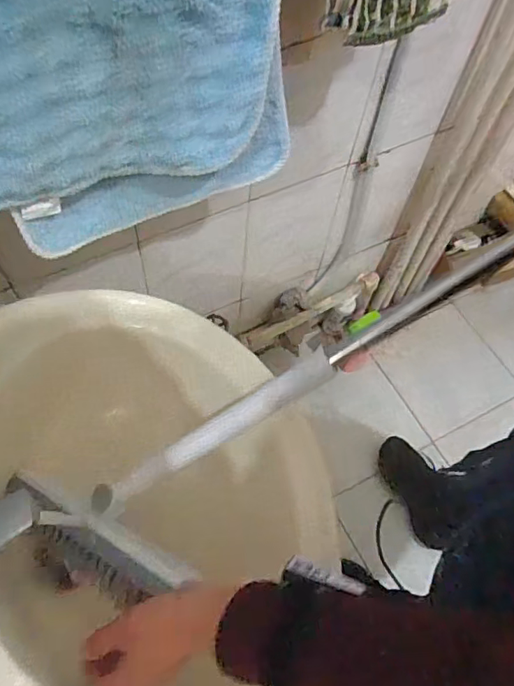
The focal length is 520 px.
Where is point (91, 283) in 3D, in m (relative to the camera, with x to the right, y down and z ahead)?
(-0.276, -0.099, 0.824)

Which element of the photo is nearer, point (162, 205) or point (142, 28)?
point (142, 28)

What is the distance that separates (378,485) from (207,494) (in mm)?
740

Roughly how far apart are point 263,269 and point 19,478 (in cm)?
63.6

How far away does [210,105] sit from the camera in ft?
1.590

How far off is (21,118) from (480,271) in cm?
38.6

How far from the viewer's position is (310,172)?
0.869 metres

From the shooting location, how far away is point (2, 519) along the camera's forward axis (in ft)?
1.317

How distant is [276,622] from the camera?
394 mm

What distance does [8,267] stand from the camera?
28.60 inches

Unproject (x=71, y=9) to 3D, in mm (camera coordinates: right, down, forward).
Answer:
(-136, -241, 359)

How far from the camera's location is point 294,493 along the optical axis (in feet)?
1.891

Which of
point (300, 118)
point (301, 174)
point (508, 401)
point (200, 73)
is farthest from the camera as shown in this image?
point (508, 401)

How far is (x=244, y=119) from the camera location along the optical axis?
1.676 ft

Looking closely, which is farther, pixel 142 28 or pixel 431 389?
pixel 431 389

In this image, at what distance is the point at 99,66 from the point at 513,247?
360 mm

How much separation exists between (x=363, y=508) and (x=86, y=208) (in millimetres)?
899

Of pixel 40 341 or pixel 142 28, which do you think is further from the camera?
pixel 40 341

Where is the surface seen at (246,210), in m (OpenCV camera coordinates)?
(-0.025, -0.227, 0.874)

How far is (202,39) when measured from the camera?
1.415 feet

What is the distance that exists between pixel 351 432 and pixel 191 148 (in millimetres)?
969

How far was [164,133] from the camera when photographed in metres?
0.485

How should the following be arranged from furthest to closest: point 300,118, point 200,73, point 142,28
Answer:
1. point 300,118
2. point 200,73
3. point 142,28
